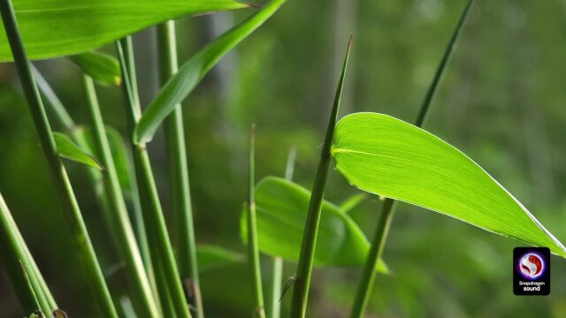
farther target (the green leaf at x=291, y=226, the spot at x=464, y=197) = green leaf at x=291, y=226
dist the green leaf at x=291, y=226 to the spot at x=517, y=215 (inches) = 8.6
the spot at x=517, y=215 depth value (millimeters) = 414
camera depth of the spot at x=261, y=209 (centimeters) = 60.6
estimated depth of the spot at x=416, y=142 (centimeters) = 43.3
